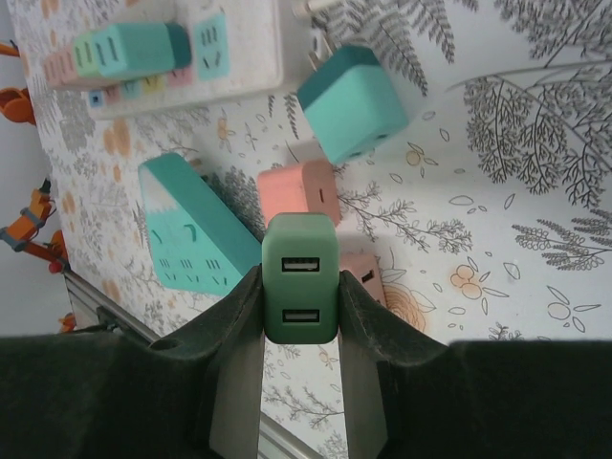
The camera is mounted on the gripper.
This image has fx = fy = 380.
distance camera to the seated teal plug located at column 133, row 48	22 cm.
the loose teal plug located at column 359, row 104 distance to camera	17 cm.
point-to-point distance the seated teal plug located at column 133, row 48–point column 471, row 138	19 cm.
